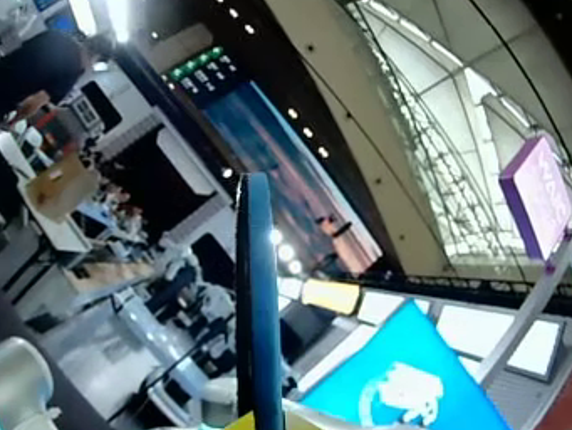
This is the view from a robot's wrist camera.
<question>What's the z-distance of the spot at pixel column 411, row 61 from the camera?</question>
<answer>537 cm</answer>
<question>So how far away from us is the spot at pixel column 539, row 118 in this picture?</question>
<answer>386 cm</answer>
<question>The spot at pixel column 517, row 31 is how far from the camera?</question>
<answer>350 cm</answer>
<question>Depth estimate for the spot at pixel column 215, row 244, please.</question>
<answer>577 cm</answer>
